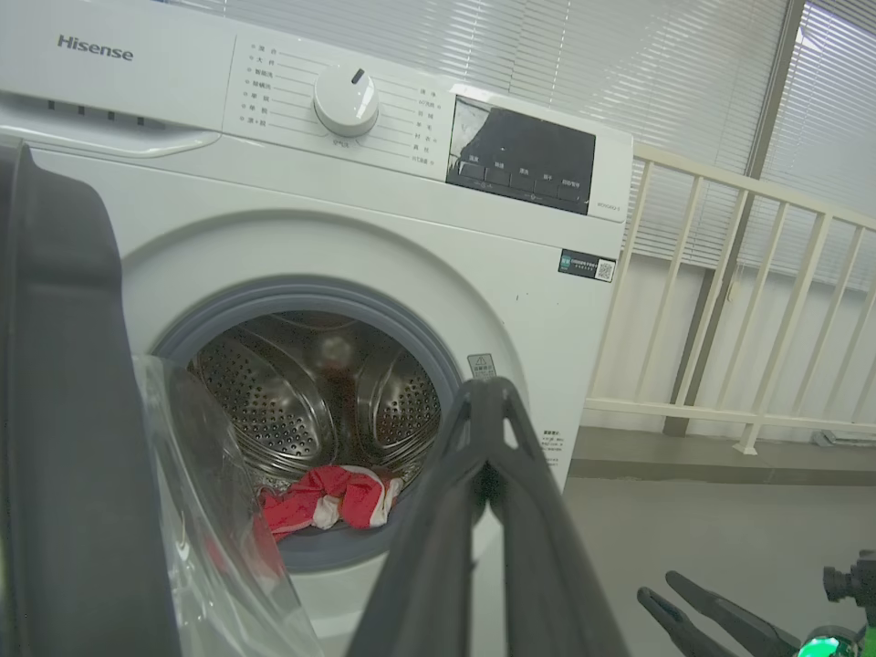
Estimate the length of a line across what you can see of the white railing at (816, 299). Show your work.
Physical size ≈ 82.7 cm
Endpoints: (779, 426), (844, 208)
Apparent size = sqrt((844 - 779)^2 + (426 - 208)^2) = 227 px
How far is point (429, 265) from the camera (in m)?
0.44
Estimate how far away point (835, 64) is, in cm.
150.3
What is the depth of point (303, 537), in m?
0.52
